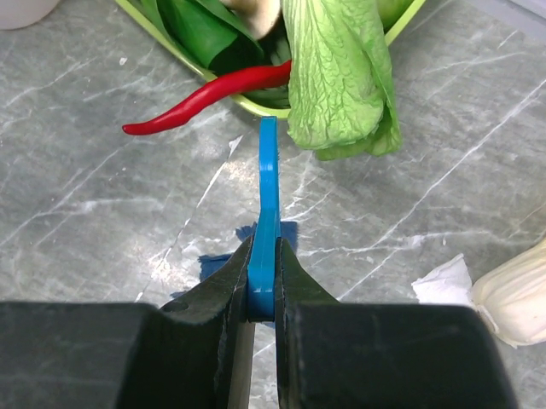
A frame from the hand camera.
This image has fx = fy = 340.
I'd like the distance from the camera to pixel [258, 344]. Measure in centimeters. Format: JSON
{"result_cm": 4.6}
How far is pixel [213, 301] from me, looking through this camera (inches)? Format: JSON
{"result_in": 3.0}
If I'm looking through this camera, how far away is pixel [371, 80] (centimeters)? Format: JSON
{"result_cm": 25.0}
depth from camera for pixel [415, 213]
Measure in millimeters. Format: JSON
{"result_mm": 375}
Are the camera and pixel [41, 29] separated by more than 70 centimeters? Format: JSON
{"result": false}
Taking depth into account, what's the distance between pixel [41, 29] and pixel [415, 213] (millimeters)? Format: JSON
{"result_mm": 512}
